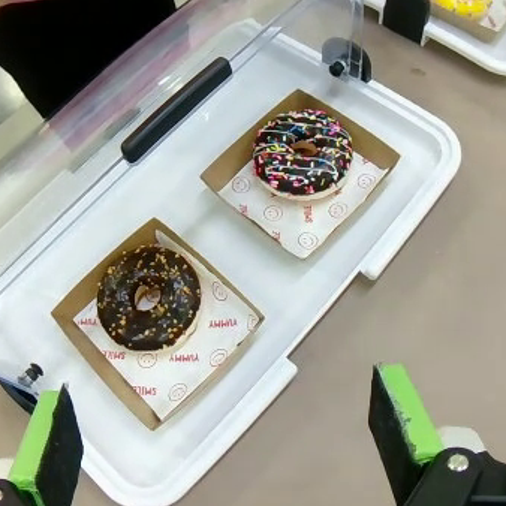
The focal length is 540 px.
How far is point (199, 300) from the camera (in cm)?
45.2
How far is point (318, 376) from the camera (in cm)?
43.8
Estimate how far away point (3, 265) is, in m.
0.32
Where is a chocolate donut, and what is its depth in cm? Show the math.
Location: (150, 268)
Endpoints: (148, 246), (148, 351)
Span in pixels = 351 - 246 = 105 px
Actual span ≈ 9.3 cm
Depth = focal length * actual span / span in pixels = 540 * 9.3 / 105 = 47.8 cm
